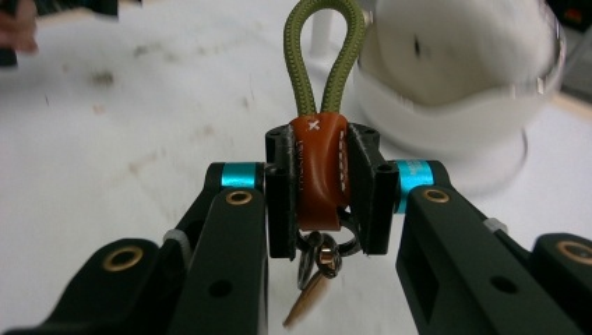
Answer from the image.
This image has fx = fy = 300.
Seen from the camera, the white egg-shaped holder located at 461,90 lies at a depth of 0.19 meters.
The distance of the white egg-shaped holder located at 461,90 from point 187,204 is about 0.20 meters.
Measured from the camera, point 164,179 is 0.23 meters away.
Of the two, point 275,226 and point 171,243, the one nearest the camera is point 171,243.
